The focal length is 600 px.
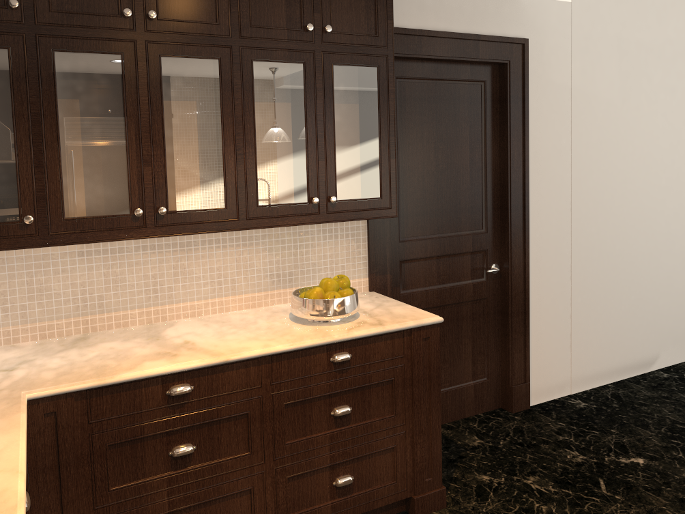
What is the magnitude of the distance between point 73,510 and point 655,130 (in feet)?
13.7

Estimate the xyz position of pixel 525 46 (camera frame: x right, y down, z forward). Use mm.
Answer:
(1119, -1280, 3571)

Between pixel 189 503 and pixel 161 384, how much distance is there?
48cm

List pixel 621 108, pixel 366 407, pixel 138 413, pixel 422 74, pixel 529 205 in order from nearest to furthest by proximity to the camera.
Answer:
pixel 138 413, pixel 366 407, pixel 422 74, pixel 529 205, pixel 621 108

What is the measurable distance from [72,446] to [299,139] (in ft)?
4.87

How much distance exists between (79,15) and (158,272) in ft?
3.76

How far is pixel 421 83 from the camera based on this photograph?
3401 mm

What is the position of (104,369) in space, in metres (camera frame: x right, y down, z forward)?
(-0.86, 0.40, 2.21)

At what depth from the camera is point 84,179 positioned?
90.7 inches

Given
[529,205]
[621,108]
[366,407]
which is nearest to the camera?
[366,407]

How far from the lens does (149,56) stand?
2339 millimetres

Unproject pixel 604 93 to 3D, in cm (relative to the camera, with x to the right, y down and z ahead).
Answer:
(176, -109, 396)

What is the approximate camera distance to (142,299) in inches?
109

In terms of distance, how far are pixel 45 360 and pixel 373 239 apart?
166 cm

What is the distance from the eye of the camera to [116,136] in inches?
91.8

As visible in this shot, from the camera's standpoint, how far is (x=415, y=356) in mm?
2751

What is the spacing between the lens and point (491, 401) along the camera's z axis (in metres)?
3.94

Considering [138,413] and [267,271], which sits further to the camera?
[267,271]

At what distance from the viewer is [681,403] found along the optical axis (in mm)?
3978

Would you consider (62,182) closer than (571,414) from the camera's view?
Yes

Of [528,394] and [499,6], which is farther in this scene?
[528,394]

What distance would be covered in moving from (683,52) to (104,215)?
4.16 m

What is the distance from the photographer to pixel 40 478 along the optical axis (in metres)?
2.10
